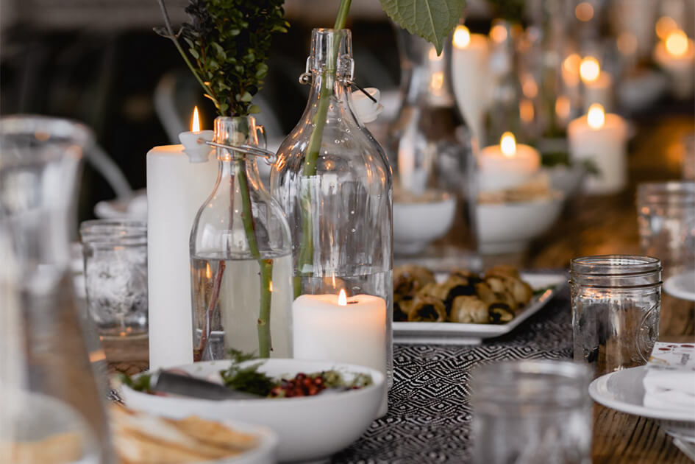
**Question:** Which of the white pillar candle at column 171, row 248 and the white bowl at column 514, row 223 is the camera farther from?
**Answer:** The white bowl

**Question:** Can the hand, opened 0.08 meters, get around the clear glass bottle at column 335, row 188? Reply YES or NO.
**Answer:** NO

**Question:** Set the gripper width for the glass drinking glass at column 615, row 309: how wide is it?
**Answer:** 0.08 meters

